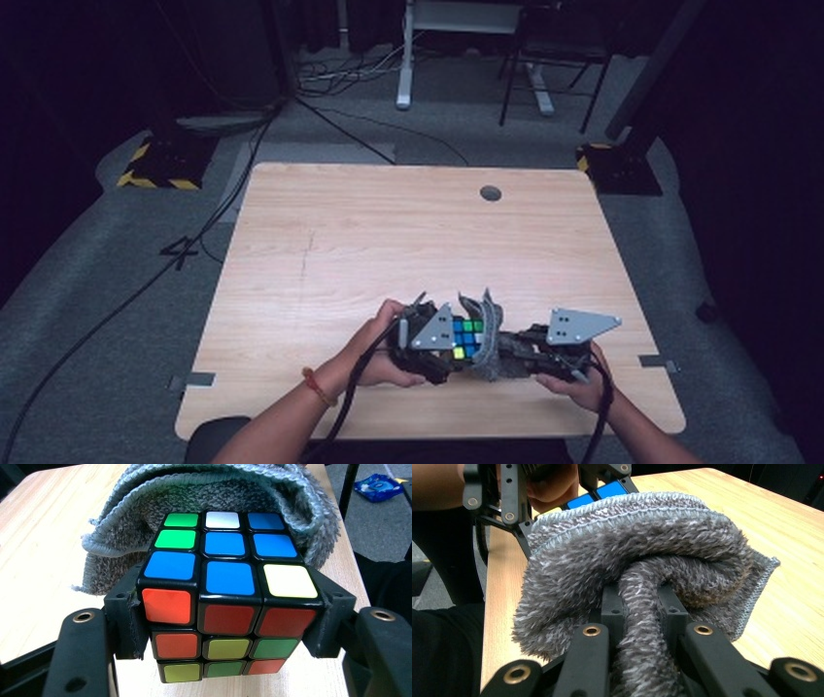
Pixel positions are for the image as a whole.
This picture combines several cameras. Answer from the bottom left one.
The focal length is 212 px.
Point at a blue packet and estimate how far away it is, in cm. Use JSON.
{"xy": [379, 486], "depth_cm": 112.9}
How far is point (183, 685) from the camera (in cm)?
17.1
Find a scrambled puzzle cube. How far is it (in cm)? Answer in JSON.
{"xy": [223, 590], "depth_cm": 7.2}
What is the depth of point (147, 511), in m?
0.120
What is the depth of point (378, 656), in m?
0.054
